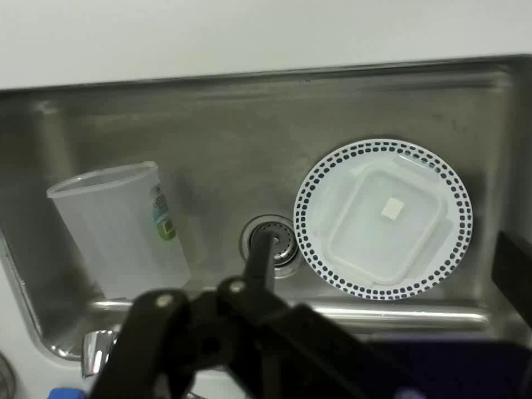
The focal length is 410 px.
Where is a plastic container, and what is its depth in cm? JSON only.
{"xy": [123, 239], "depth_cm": 62.9}
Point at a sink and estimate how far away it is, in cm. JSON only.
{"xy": [198, 133], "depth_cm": 62.3}
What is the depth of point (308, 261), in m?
0.67
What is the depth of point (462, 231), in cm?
60.7
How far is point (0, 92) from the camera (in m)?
0.52
